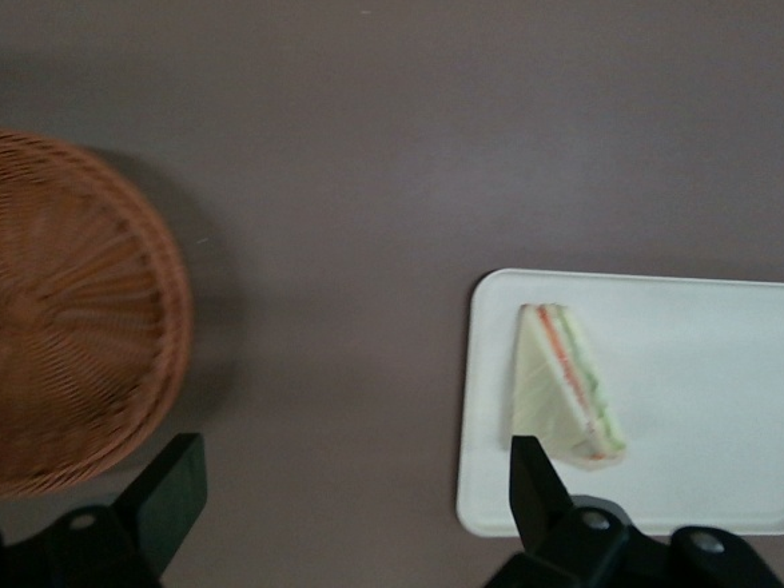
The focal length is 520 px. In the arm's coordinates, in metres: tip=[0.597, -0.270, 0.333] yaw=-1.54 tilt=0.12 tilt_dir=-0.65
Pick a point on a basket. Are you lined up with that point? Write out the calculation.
Basket: at (80, 297)
Going straight down, the gripper lands at: (359, 306)
Offset right in the image ≈ -0.240 m
Offset up in the image ≈ 0.014 m
Image right, in the arm's axes = (cos(yaw), sin(yaw)) = (cos(-1.54), sin(-1.54)) = (0.031, -1.000)
Image up, in the arm's axes = (-sin(yaw), cos(yaw)) = (1.000, 0.031)
Move = offset right × image right + offset up × image up = -0.240 × (0.031, -1.000) + 0.014 × (1.000, 0.031) = (0.007, 0.240) m
Goal = tip + move = (0.597, -0.270) + (0.007, 0.240) = (0.604, -0.030) m
Distance to move = √(0.007² + 0.240²) = 0.240 m
Lined up (within 0.02 m)? 0.240 ≥ 0.02, so no
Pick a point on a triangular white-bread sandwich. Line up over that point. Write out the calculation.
Triangular white-bread sandwich: at (561, 408)
Going straight down, the gripper lands at: (359, 306)
Offset right in the image ≈ 0.178 m
Offset up in the image ≈ -0.090 m
Image right, in the arm's axes = (cos(yaw), sin(yaw)) = (cos(-1.54), sin(-1.54)) = (0.031, -1.000)
Image up, in the arm's axes = (-sin(yaw), cos(yaw)) = (1.000, 0.031)
Move = offset right × image right + offset up × image up = 0.178 × (0.031, -1.000) + (-0.090) × (1.000, 0.031) = (-0.084, -0.181) m
Goal = tip + move = (0.597, -0.270) + (-0.084, -0.181) = (0.513, -0.451) m
Distance to move = √((-0.084)² + (-0.181)²) = 0.200 m
Already lined up (within 0.02 m)? 0.200 ≥ 0.02, so no
